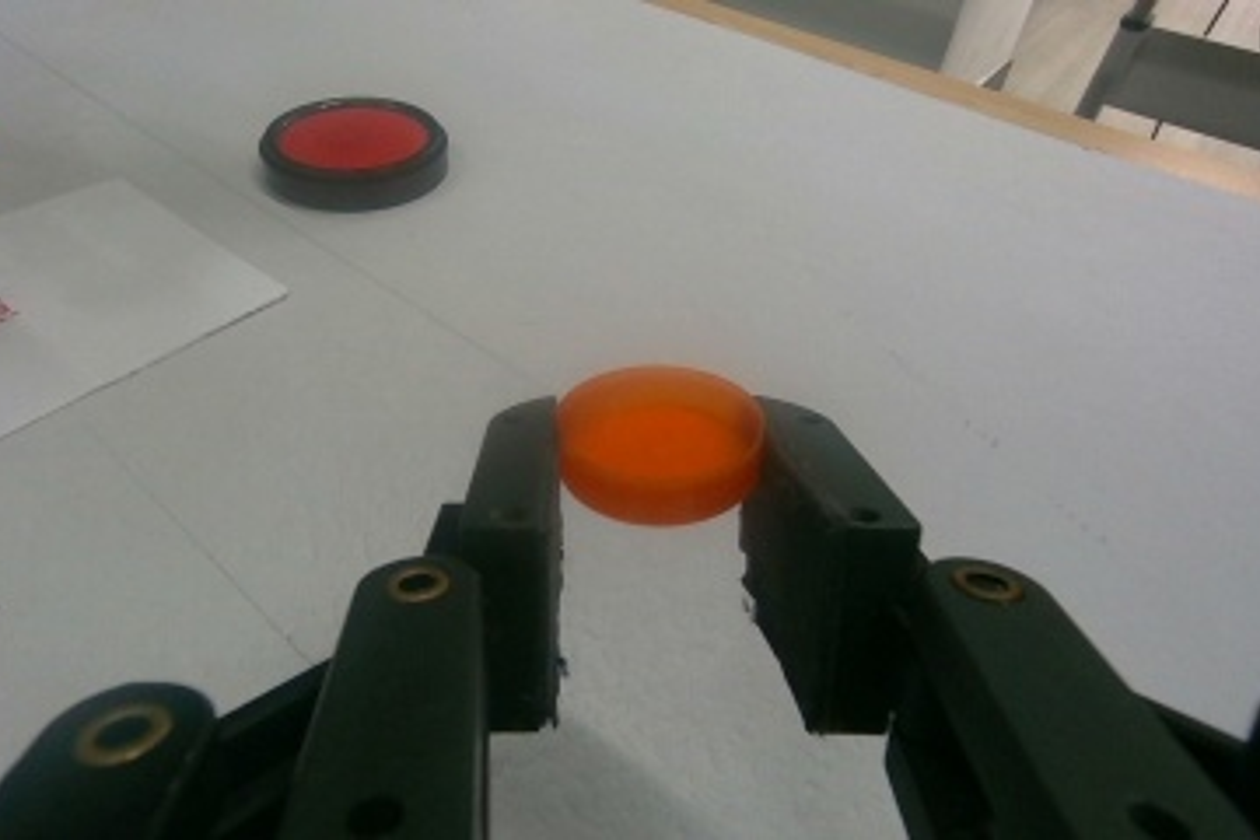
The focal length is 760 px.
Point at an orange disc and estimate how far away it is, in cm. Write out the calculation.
Location: (677, 481)
Edge pixels: (561, 446), (761, 446)
Apparent size = 761 - 561 = 200 px
Real size ≈ 2.1 cm
Distance from the camera = focal length * real size / apparent size = 760 * 2.1 / 200 = 8.0 cm
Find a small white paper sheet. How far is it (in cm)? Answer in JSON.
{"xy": [22, 309], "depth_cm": 22.2}
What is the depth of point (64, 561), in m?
0.164
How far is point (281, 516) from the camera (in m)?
0.176
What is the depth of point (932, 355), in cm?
23.3
